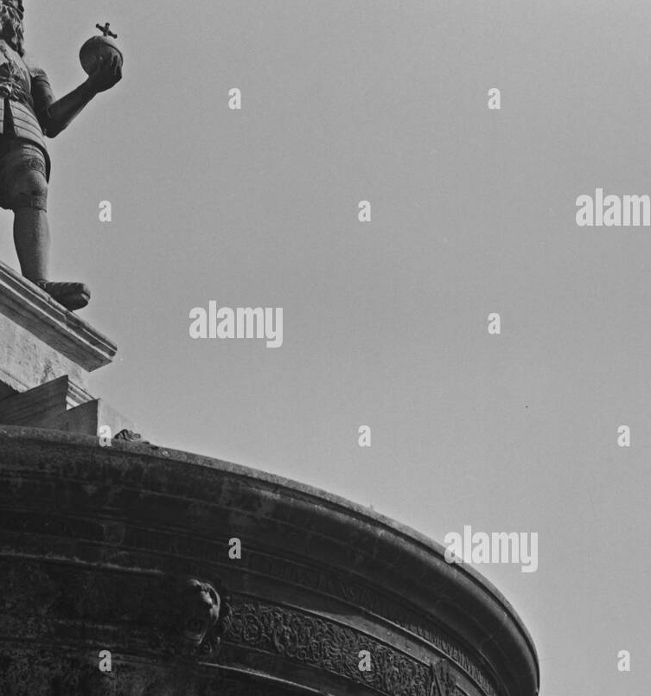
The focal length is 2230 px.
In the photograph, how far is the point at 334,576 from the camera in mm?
8869

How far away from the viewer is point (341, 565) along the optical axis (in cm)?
886

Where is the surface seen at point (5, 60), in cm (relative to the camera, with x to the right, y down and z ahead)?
(-165, -149, 1145)

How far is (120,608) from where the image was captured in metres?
8.35

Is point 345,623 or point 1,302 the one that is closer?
point 345,623

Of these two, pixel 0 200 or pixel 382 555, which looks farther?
pixel 0 200

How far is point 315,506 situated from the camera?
8634 mm

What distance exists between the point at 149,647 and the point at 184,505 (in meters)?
0.55

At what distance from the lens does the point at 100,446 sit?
8.21 meters

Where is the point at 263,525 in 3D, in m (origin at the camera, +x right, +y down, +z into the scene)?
(-0.24, 0.68, 8.57)

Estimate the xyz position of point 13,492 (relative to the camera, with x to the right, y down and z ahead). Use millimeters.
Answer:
(-1153, 534, 8191)

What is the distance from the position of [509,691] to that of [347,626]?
1.37 metres

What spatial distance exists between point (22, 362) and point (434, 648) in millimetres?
2490

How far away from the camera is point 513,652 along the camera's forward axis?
977cm

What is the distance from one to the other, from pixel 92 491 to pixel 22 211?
125 inches

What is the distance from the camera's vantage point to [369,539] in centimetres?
883

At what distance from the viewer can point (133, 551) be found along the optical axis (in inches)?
330

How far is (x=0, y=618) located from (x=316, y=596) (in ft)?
4.32

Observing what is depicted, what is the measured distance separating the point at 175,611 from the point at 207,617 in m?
0.12

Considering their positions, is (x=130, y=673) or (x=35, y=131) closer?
(x=130, y=673)

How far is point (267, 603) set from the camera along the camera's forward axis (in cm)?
869
